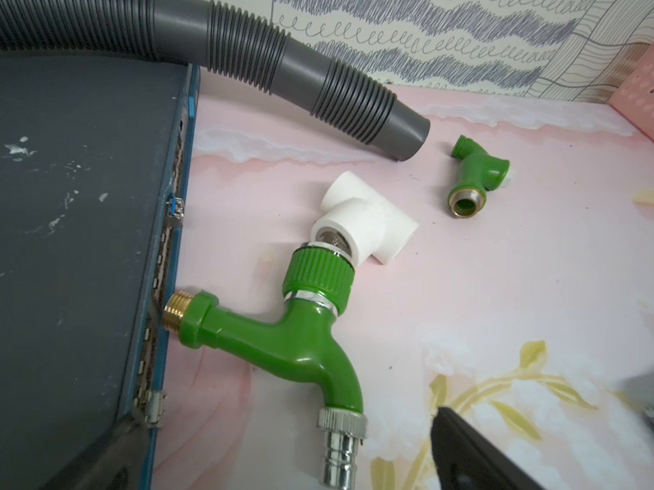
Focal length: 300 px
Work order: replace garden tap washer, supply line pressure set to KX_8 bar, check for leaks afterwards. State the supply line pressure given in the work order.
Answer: KX_8 bar
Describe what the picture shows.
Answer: A green tap with a metal spout end lies near a white T-shaped pipe fitting, a smaller green fitting, a grey ribbed hose and a dark case on a pale pink floral surface.
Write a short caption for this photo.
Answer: Plumbing parts laid out beside a dark case on a pink patterned surface.
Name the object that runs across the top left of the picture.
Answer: It is a grey corrugated hose.
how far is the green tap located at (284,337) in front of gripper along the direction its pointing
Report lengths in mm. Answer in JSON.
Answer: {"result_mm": 53}
